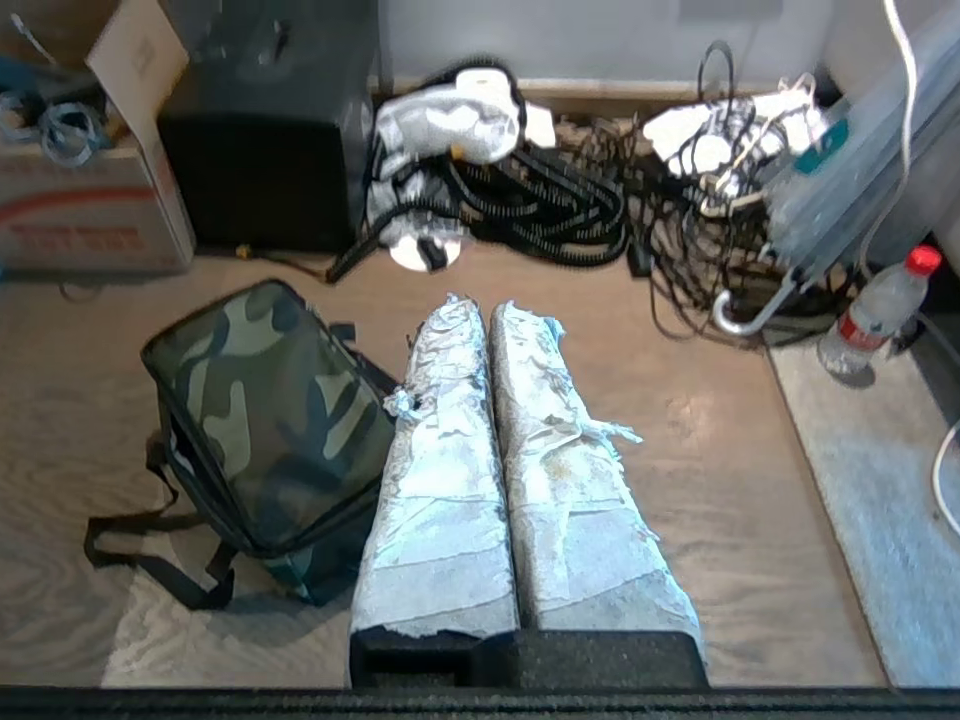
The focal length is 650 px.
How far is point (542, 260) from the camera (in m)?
1.056
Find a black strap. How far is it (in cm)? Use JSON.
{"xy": [140, 523], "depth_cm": 78.9}
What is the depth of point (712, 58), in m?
1.188
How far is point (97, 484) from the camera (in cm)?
82.0
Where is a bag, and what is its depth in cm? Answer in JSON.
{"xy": [269, 443], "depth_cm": 66.5}
